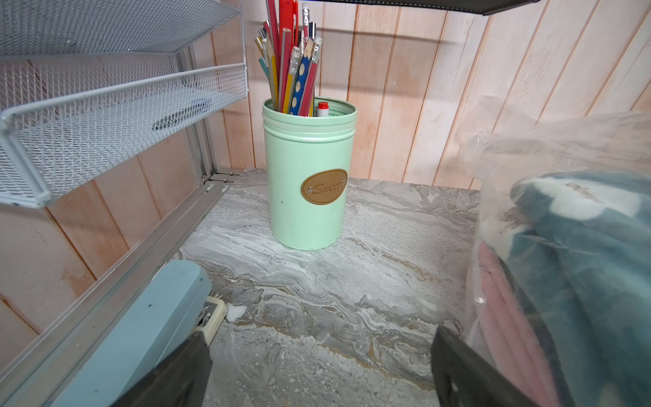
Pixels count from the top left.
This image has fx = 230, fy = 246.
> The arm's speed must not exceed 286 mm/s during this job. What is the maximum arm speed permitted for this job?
286 mm/s
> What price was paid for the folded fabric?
The photo cannot show this.
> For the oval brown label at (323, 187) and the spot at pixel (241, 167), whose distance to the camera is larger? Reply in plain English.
It's the spot at pixel (241, 167).
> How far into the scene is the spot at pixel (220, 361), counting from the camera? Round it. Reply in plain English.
Estimated at 19 cm.
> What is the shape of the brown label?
Oval
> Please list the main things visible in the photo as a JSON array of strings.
["light green container", "pencils", "white mesh shelves", "light blue elongated object", "clear plastic bag with folded fabric", "marbled surface", "wood-panelled wall", "black gripper fingers"]
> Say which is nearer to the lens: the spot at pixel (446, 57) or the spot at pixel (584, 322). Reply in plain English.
The spot at pixel (584, 322) is closest.
